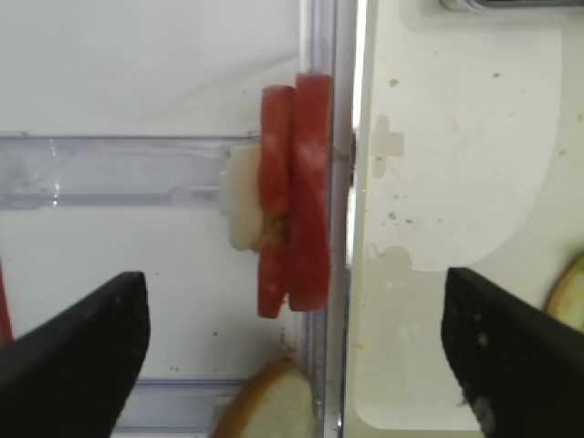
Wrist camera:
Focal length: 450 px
What's the range from the camera to the tomato slice @ column 308, row 253? Use meters.
0.158 m.

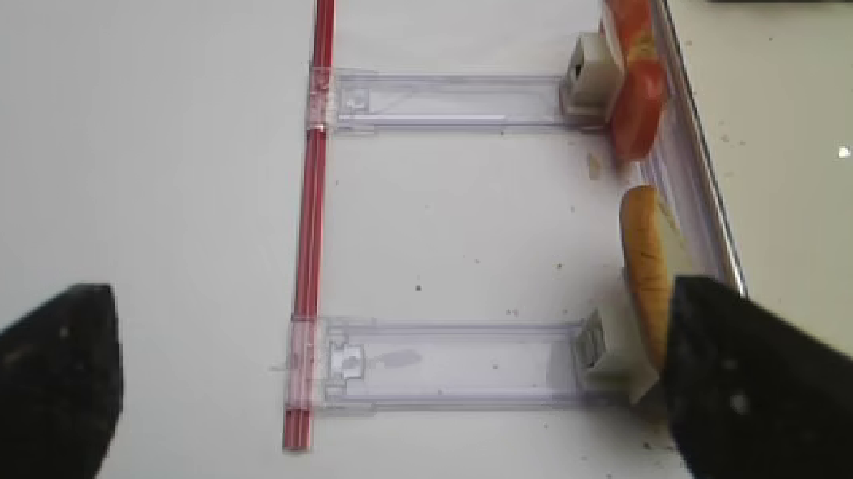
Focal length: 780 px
What's the range from the camera to the tomato slice @ column 635, row 115? Use meters.
0.347 m.

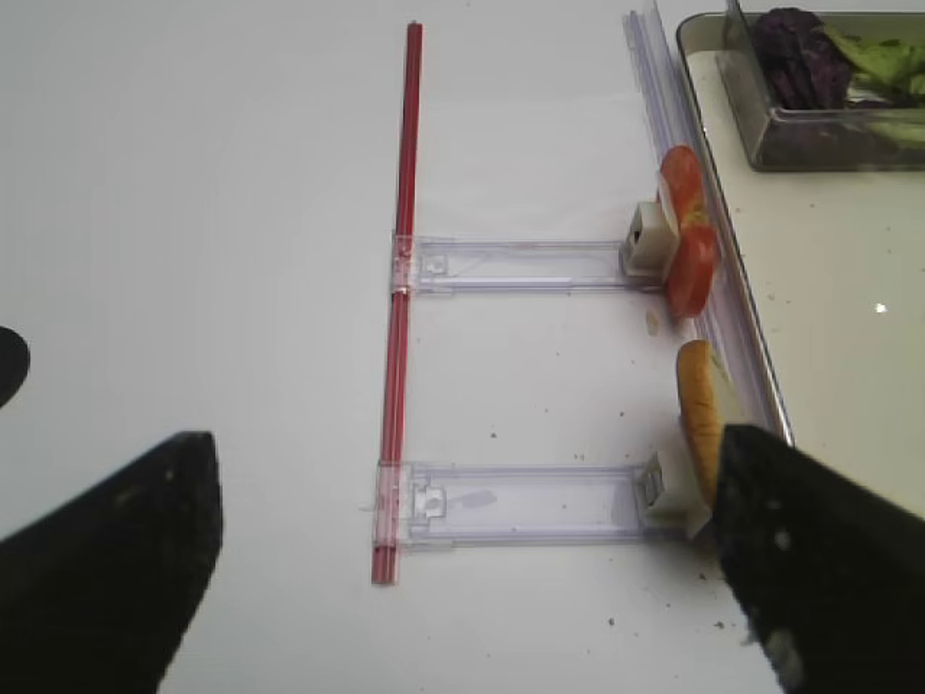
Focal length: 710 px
What's the range from the camera to the tomato slice @ column 695, row 260? Use meters.
0.343 m.

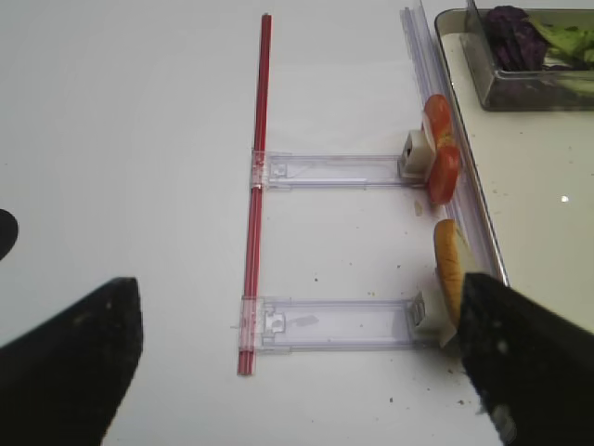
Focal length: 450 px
What's the range from the camera to the tomato slice @ column 446, row 166? Use meters.
0.343 m.

